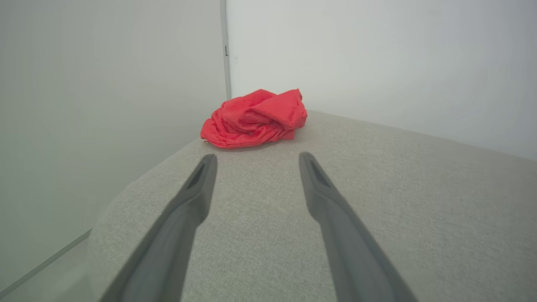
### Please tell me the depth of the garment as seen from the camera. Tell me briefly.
Looking through the camera, the garment is about 35.4 centimetres away.

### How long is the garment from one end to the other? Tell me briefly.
Based on the photo, the length of the garment is estimated at 19.6 centimetres.

